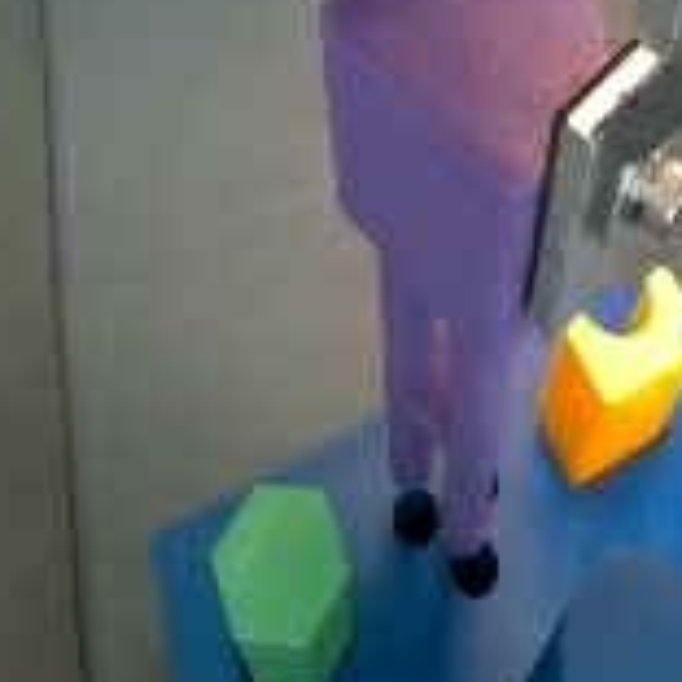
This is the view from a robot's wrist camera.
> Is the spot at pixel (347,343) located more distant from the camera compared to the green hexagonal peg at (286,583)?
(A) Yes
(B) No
A
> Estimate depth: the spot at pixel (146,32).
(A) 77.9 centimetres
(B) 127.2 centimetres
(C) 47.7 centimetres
C
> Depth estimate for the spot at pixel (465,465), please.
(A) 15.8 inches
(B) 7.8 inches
B
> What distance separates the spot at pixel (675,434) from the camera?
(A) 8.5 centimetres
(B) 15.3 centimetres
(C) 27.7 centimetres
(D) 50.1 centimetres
C
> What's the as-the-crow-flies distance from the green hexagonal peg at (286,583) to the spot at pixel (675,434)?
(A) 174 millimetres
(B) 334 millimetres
A
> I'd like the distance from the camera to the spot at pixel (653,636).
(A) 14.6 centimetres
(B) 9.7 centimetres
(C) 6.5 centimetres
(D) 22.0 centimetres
A
